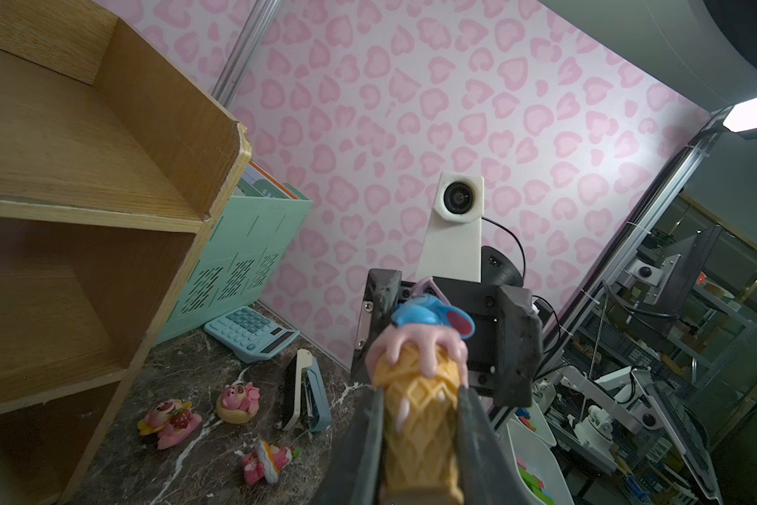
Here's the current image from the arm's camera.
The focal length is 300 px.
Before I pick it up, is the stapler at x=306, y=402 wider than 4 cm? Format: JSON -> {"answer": true}
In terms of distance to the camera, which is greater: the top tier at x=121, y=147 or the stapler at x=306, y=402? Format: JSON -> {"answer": "stapler"}
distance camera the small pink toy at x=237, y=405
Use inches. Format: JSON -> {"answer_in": 18.3}
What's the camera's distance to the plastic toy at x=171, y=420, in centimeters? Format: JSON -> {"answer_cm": 38.4}
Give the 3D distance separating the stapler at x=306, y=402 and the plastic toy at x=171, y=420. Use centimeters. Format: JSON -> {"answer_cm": 20.9}
